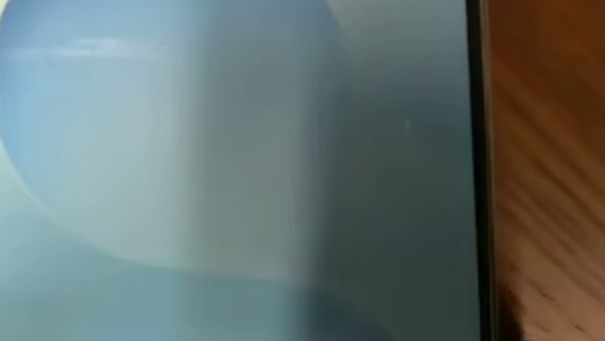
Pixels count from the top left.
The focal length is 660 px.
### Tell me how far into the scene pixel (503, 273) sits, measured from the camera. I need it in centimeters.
~9.2 centimeters

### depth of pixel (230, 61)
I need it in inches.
~3.0 inches

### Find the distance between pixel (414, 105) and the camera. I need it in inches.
~3.2 inches

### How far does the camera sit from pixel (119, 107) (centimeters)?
~7.7 centimeters

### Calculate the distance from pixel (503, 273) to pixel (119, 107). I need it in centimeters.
~5.6 centimeters

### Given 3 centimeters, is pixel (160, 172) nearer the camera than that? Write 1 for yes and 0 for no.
0

